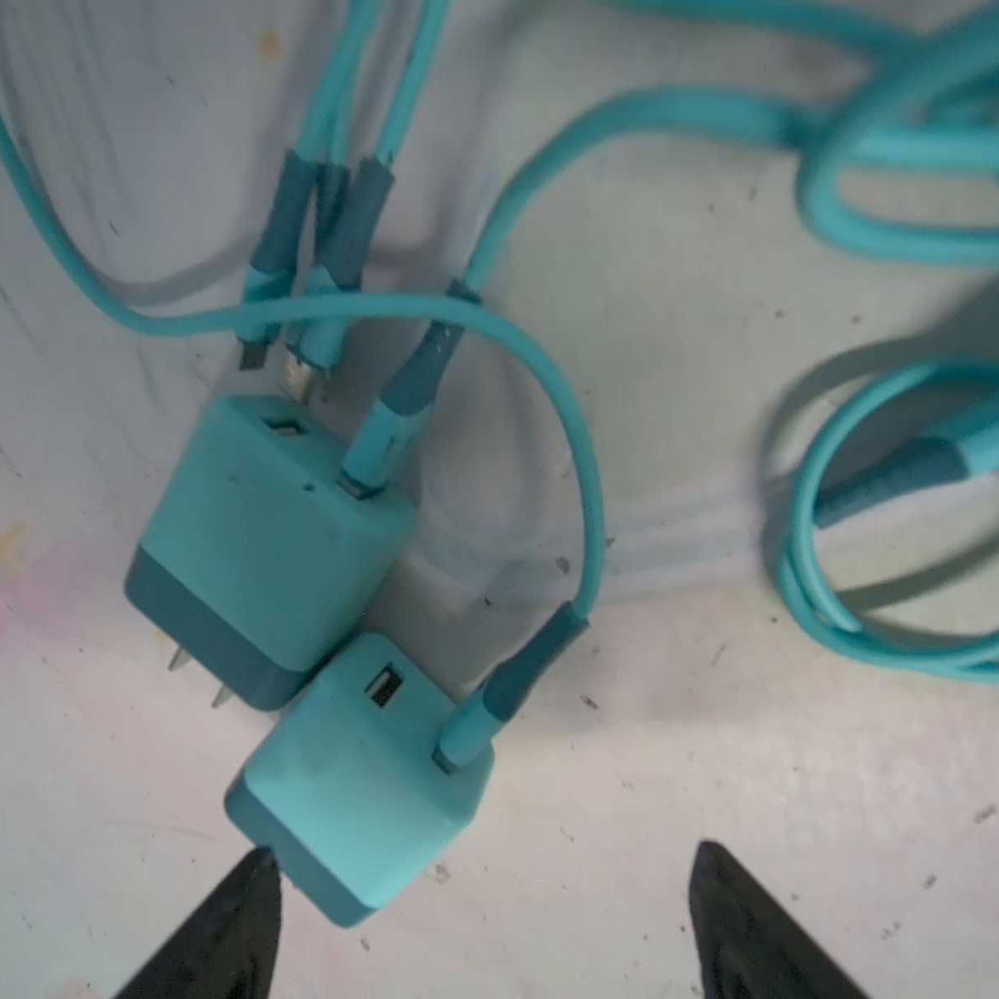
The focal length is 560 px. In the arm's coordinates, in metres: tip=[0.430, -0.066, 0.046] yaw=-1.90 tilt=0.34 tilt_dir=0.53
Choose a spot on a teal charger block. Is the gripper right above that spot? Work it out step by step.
Teal charger block: pixel (344, 796)
Spot straight below the gripper: (516, 745)
Gap right in the image ≈ -0.029 m
Gap up in the image ≈ 0.002 m
Image right, in the arm's axes = (cos(yaw), sin(yaw)) = (cos(-1.90), sin(-1.90)) = (-0.323, -0.946)
Image up, in the arm's axes = (-sin(yaw), cos(yaw)) = (0.946, -0.323)
Move = gap right * image right + gap up * image up = -0.029 * (-0.323, -0.946) + 0.002 * (0.946, -0.323) = (0.011, 0.027) m
Goal = tip + move = (0.430, -0.066) + (0.011, 0.027) = (0.441, -0.039) m
Length of the move = sqrt(0.011^2 + 0.027^2) = 0.029 m
Lined up (within 0.02 m)? 0.029 >= 0.02, so no
